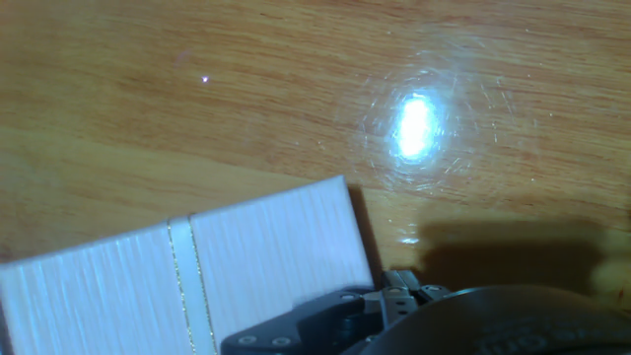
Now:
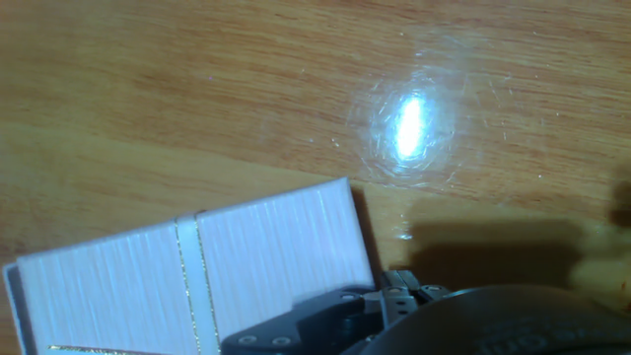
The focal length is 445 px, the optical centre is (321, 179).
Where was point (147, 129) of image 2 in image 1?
[131, 132]
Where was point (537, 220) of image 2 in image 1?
[530, 225]
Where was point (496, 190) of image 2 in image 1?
[487, 194]
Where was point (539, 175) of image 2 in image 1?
[532, 178]
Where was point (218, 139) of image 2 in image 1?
[203, 142]
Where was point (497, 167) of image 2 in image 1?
[488, 170]
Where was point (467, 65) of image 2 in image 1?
[457, 64]
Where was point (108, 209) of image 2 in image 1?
[93, 213]
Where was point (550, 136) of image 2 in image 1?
[543, 138]
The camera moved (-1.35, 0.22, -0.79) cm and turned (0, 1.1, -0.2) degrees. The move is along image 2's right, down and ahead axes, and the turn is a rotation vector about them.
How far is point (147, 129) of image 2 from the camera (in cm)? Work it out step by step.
Match in image 1: (131, 132)
Lens distortion: small
With the camera's turn undone = (131, 132) rotated by (0, -1.1, 0.2) degrees = (121, 131)
Parallax in x = 121 - 147 = -26 px
Pixels from centre = 121 - 321 = -200 px
Depth = (focal length · move right - pixels from centre · move ahead) / parallax = (445 · (-1.35) - (-200) · (-0.79)) / (-26) = (-600.75 - 158) / (-26) = -758.75 / (-26) = 29.2 cm
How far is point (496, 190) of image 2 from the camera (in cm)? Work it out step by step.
Match in image 1: (487, 194)
Lens distortion: small
With the camera's turn undone = (487, 194) rotated by (0, -1.1, 0.2) degrees = (477, 194)
Parallax in x = 477 - 496 = -19 px
Pixels from centre = 477 - 321 = 156 px
Depth = (focal length · move right - pixels from centre · move ahead) / parallax = (445 · (-1.35) - 156 · (-0.79)) / (-19) = (-600.75 - (-123.24)) / (-19) = -477.51 / (-19) = 25.1 cm
